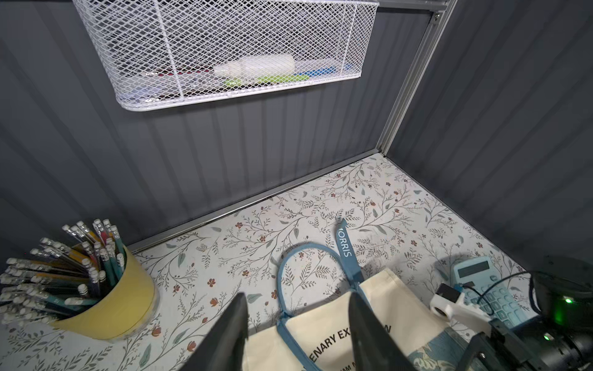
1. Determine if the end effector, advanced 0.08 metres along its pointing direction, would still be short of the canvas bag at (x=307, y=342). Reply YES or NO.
YES.
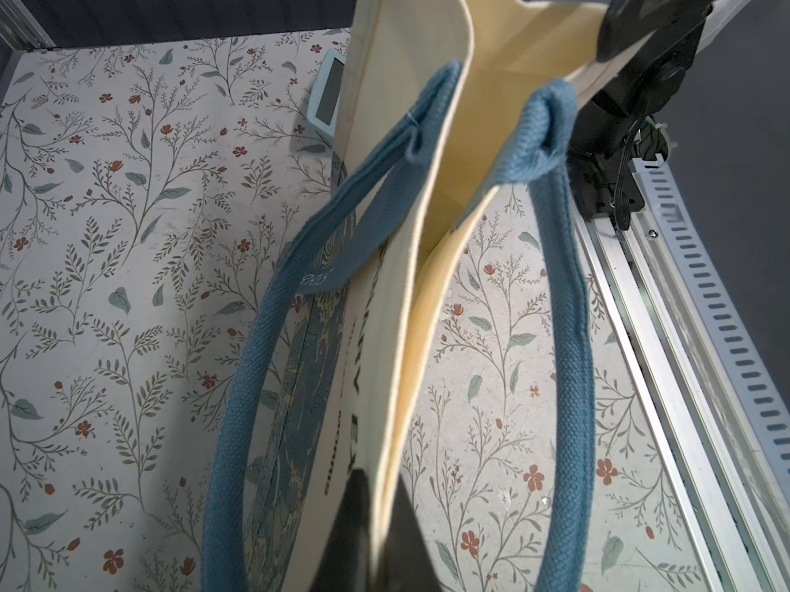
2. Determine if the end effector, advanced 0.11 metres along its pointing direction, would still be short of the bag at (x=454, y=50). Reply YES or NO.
NO.
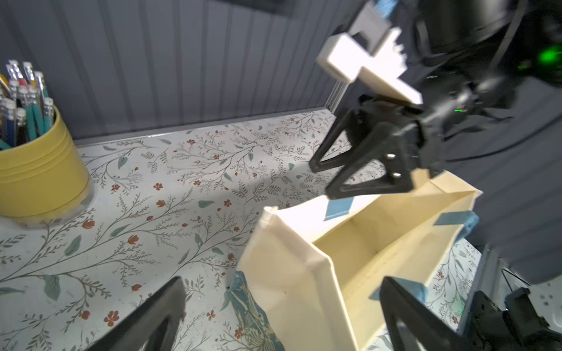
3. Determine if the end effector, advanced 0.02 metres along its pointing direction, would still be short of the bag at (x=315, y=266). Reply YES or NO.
YES.
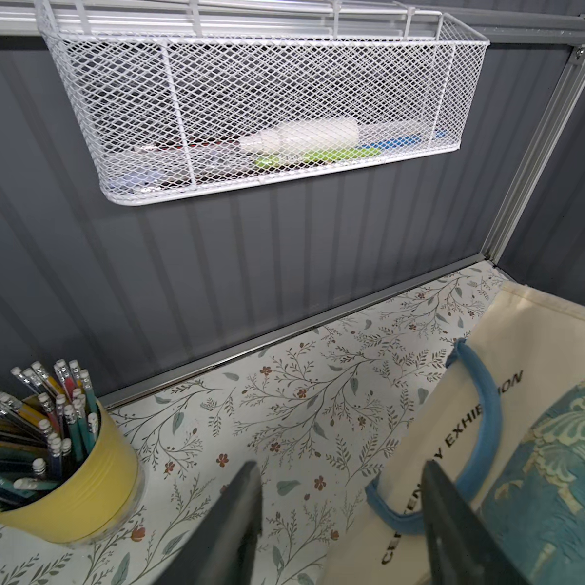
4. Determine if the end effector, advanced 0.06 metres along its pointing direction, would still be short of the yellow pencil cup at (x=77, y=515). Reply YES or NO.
YES.
